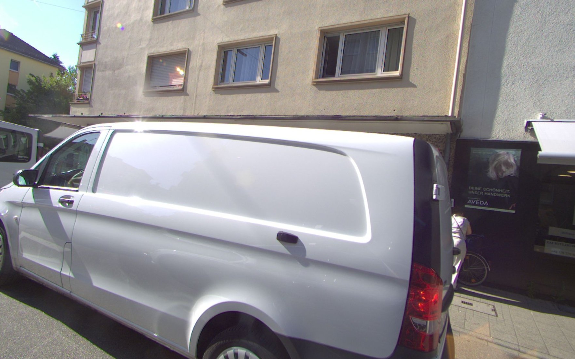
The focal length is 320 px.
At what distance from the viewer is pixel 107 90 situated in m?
13.7

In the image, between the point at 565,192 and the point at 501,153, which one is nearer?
the point at 501,153

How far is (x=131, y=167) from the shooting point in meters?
2.58

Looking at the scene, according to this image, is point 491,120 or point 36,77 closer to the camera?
point 491,120

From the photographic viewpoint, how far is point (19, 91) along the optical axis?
126ft

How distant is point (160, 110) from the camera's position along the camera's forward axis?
11789 mm

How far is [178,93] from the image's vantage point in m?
11.4

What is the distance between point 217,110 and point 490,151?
7.63 meters

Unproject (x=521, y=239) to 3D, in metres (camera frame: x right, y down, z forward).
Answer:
(4.41, 1.09, 6.10)

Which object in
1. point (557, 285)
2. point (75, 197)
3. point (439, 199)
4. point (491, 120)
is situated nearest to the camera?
point (439, 199)

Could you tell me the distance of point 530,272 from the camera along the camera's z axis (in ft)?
19.7

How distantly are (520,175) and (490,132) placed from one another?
0.97 m

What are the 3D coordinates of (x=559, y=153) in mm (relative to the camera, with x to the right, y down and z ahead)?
(3744, -337, 4467)

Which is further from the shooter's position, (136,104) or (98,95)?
(98,95)

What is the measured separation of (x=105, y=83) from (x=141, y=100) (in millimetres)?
2842

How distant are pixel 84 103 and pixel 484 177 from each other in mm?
15792

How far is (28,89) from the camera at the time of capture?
3894 cm

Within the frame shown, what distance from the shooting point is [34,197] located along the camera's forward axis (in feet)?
10.3

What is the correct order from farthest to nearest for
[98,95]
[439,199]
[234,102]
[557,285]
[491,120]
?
[98,95] → [234,102] → [491,120] → [557,285] → [439,199]

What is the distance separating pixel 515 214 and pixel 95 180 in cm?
695

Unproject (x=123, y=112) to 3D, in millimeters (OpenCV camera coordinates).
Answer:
(-6682, -2629, 12949)

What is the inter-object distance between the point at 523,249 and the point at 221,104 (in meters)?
8.60

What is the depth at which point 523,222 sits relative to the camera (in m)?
6.10
